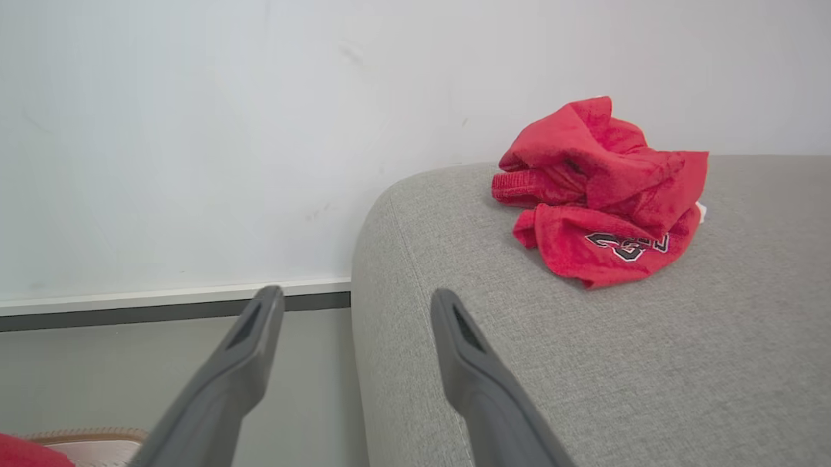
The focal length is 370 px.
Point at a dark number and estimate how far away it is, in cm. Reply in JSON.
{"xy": [628, 249], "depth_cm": 24.6}
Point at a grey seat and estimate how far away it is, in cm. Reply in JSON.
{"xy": [640, 391], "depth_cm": 18.3}
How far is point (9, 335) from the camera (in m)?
0.67
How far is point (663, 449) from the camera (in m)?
0.16
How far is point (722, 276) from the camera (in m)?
0.23
